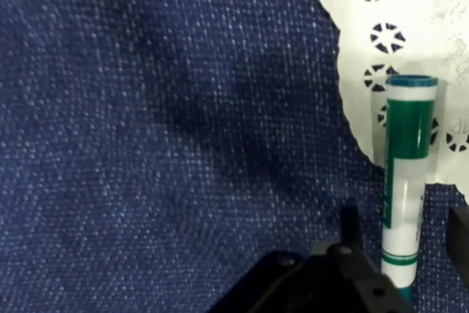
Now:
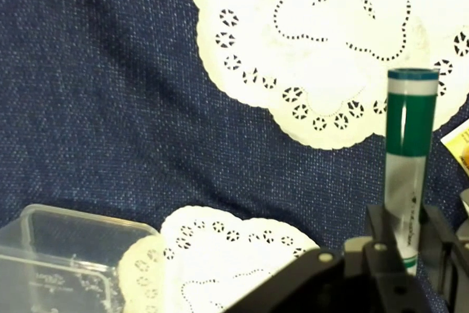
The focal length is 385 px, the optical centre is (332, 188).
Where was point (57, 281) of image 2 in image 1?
out of view
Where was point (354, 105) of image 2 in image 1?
out of view
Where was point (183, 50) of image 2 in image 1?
[303, 105]
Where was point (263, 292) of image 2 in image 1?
on the gripper
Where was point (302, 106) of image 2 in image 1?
out of view
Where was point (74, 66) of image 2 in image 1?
[123, 153]
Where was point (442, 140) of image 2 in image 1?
out of view
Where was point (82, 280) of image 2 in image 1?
out of view
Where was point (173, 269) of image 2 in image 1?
out of view
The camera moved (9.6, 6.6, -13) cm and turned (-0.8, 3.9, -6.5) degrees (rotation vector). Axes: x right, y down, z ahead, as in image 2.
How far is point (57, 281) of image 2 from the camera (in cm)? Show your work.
Same point in image 1: out of view, so can't triangulate
Depth by eye ≈ 33.4 cm
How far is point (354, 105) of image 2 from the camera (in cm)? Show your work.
Same point in image 1: out of view, so can't triangulate
Depth by eye ≈ 30.5 cm
